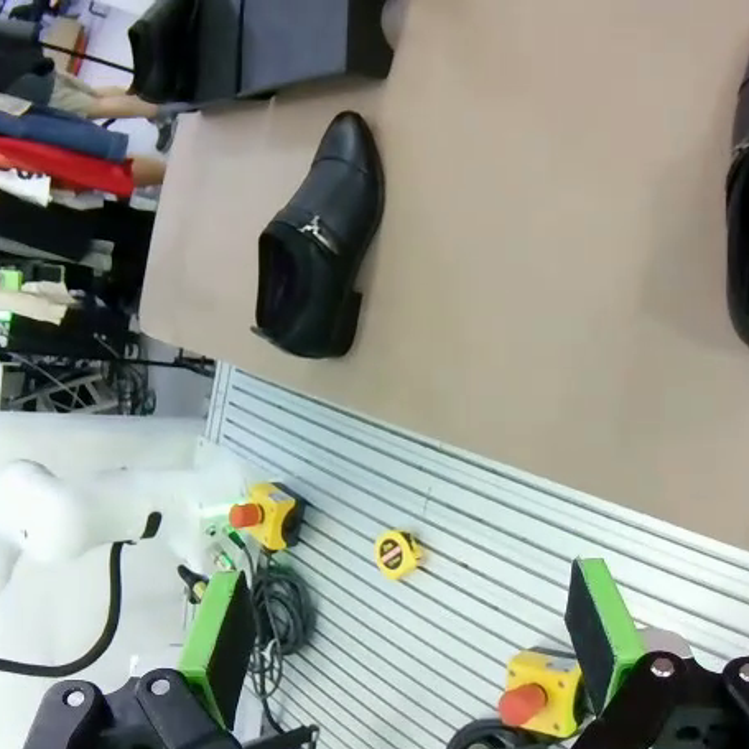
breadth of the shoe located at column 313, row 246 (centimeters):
10.4
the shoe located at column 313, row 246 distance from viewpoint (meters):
0.564
